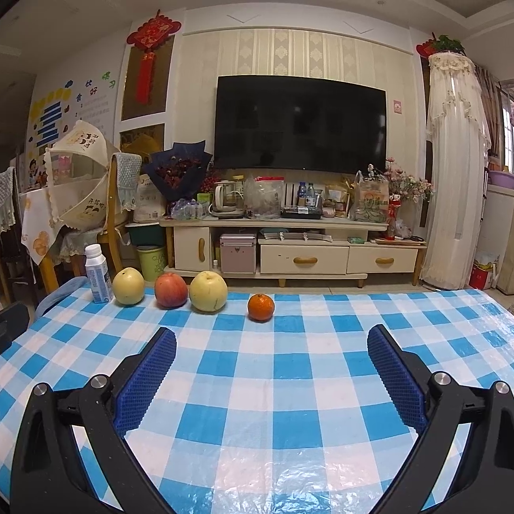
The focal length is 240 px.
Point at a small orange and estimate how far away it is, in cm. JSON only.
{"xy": [260, 307], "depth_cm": 44.3}
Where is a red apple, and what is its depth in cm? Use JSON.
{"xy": [170, 290], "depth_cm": 46.2}
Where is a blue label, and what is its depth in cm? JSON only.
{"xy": [98, 273], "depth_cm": 44.4}
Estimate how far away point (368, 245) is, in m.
1.480
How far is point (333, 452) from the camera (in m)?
0.200
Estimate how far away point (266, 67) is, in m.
1.352
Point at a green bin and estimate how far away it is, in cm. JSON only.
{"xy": [152, 261], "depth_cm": 154.7}
